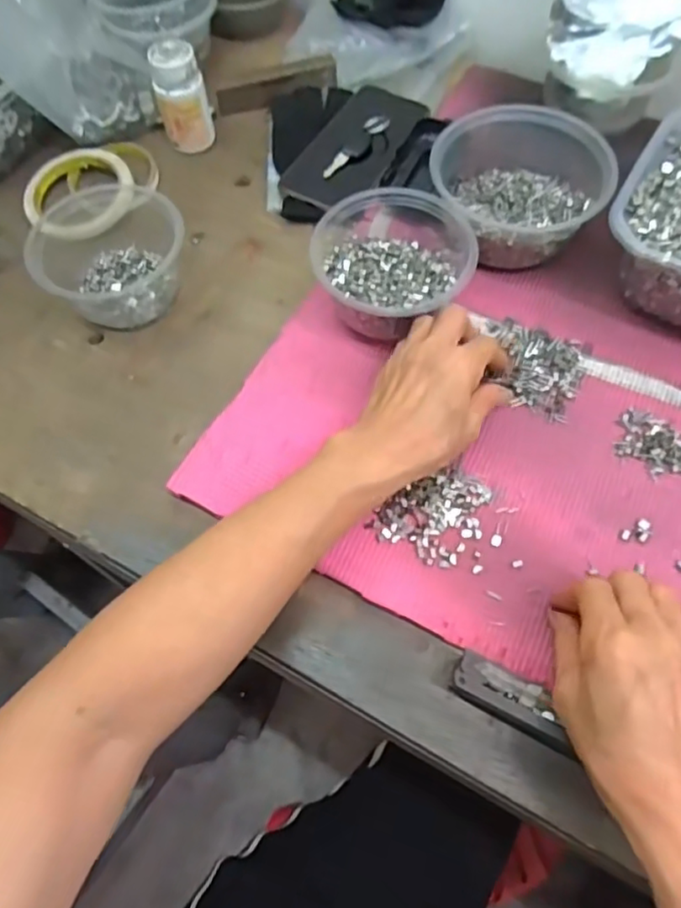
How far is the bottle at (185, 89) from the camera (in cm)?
55.2
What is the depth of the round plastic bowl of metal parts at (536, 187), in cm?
48.8
